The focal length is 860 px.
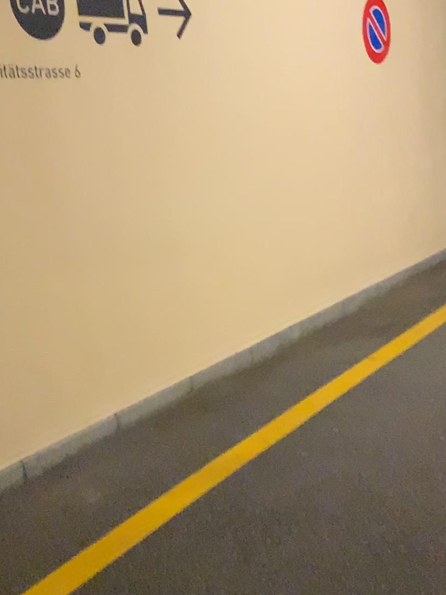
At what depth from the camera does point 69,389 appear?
4.04 meters

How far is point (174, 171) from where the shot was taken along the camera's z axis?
15.2 ft

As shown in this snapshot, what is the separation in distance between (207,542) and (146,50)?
259 cm

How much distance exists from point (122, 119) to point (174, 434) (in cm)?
158

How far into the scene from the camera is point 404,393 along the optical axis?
439 cm

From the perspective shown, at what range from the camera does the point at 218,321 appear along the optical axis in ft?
16.4

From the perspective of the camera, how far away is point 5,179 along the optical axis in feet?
12.1

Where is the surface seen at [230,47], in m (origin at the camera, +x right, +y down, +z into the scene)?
(0.05, -1.46, 5.00)

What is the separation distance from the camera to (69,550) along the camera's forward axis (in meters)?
3.05

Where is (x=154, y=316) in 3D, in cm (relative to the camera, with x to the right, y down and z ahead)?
(-37, 10, 454)

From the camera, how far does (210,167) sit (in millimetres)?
4894

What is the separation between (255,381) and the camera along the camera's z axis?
4.80 m

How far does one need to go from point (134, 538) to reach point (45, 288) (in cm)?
132

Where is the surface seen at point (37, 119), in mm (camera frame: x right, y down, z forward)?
(-828, -796, 3807)

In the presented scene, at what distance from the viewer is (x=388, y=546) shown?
285 cm
